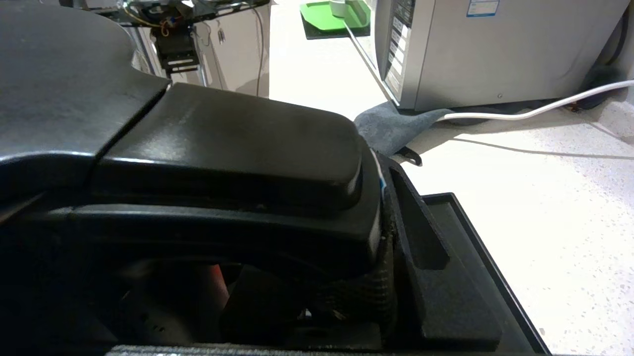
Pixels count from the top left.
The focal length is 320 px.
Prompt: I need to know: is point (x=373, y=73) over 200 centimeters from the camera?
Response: No

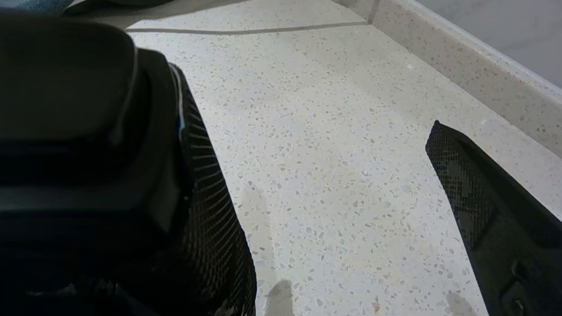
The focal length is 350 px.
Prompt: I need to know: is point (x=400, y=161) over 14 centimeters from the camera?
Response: Yes

